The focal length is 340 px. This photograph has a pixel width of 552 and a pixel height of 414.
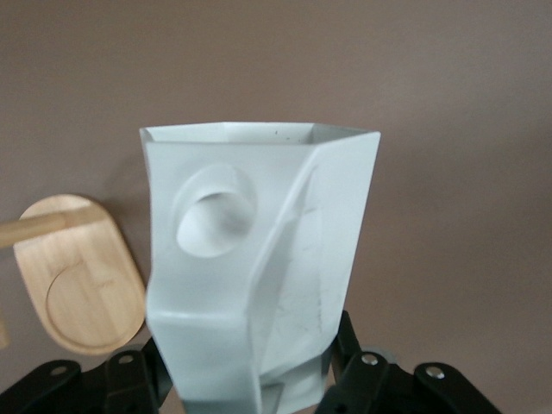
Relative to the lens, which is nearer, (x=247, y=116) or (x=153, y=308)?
(x=153, y=308)

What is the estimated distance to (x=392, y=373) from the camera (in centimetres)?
11.1

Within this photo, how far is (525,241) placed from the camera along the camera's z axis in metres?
0.495

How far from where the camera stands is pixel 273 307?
0.119 m

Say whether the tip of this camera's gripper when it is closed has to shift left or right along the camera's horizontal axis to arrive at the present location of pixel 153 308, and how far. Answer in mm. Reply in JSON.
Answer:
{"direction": "left", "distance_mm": 26}

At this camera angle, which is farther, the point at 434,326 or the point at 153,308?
the point at 434,326

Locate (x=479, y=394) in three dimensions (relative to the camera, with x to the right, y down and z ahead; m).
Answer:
(0.057, 0.052, 0.094)

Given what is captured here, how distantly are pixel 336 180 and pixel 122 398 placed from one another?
9.0 centimetres

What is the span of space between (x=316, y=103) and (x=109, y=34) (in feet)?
0.907

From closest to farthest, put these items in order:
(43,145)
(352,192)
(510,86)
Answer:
(352,192), (43,145), (510,86)

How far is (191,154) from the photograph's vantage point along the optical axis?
10.5 cm

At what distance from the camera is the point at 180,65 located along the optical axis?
42.8cm

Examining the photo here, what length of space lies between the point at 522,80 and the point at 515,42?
0.173ft

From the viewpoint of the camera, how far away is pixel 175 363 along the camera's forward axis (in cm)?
10.9

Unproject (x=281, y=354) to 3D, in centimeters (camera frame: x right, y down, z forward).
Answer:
(0.1, 5.7, 13.2)

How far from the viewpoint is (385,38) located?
447 mm

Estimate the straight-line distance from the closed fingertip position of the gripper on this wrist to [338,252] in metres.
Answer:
0.066

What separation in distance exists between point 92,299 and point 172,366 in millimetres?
398

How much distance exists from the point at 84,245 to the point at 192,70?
0.877 feet

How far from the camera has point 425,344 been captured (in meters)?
0.498

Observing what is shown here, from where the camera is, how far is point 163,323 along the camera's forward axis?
0.317 ft

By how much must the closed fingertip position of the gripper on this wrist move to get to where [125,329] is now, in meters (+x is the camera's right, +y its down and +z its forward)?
(-0.196, 0.099, 0.284)

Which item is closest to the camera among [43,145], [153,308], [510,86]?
[153,308]

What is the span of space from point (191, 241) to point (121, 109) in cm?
39.4

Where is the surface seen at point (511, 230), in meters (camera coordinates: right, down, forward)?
(0.344, 0.030, 0.491)

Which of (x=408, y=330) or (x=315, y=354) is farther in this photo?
(x=408, y=330)

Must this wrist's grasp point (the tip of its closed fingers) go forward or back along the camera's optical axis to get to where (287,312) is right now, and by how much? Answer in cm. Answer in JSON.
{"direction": "back", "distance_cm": 3.9}
